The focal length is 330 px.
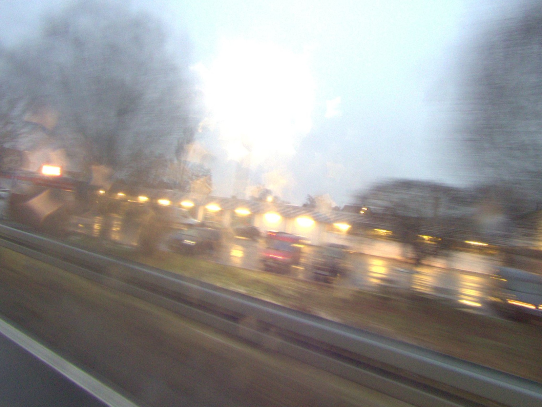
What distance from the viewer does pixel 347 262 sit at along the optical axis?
47.0 ft

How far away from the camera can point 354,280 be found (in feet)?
55.5

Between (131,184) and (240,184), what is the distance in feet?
21.6

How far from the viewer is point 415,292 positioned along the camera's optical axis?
14.2m

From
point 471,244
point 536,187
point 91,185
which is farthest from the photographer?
point 471,244

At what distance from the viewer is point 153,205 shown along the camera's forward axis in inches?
689

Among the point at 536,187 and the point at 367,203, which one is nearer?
the point at 536,187

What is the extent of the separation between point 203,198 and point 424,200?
41829 millimetres

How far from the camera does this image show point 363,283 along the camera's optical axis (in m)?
16.5

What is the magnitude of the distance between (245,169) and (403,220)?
24.9 ft

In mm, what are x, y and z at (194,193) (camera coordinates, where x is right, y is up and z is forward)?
(-11860, 1505, 52836)

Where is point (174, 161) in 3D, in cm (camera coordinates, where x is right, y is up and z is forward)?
(-294, 123, 1035)

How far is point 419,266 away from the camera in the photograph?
46.9 feet

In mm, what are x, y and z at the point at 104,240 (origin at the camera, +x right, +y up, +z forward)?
(-5004, -1092, 10193)

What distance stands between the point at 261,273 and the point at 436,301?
7973 millimetres

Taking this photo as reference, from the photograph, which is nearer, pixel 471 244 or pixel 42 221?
pixel 471 244

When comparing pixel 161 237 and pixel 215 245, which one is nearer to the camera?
pixel 161 237

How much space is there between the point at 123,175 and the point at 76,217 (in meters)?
1.90

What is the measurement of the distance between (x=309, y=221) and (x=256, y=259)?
2872 cm

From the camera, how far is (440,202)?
11.5m

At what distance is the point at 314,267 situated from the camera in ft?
51.1

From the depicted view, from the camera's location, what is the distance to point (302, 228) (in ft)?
147

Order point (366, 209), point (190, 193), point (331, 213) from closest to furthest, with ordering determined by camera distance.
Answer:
point (366, 209) < point (331, 213) < point (190, 193)
